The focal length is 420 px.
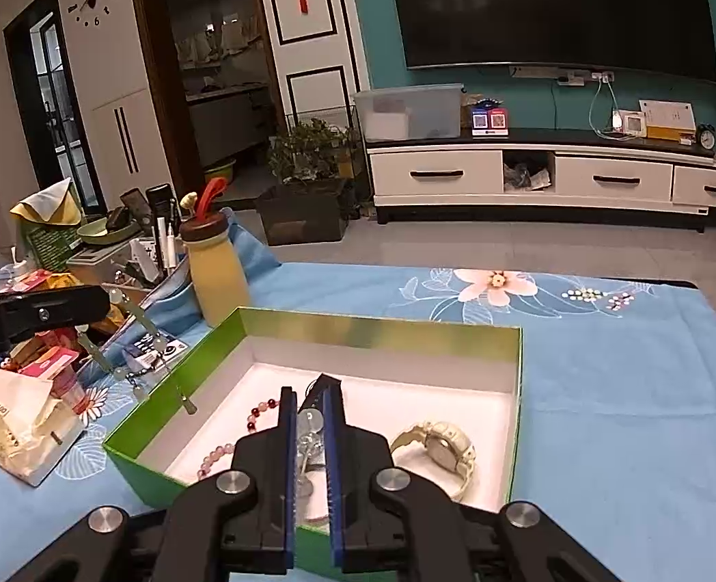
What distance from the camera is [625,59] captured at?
4.854 ft

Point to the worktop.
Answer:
(627,394)

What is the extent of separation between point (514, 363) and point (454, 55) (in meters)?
1.869

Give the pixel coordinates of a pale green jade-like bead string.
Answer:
(128,350)

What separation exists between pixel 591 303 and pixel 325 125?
178.8cm

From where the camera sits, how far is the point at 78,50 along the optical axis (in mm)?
2198

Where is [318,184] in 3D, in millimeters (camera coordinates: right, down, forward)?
(-185, -517, 1992)

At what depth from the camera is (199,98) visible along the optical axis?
9.441 feet

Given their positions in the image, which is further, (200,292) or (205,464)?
(200,292)

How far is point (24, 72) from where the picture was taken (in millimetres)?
2535

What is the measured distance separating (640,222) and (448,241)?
981 millimetres

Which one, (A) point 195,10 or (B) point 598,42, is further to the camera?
(A) point 195,10

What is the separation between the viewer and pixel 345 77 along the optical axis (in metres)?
1.971

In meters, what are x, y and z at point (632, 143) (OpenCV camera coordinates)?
(1.243, -0.643, 1.504)

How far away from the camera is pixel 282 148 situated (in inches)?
79.05

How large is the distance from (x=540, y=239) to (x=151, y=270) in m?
1.581

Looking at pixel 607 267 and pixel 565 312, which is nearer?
pixel 565 312

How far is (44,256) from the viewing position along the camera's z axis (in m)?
0.562

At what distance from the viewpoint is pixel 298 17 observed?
1849 mm
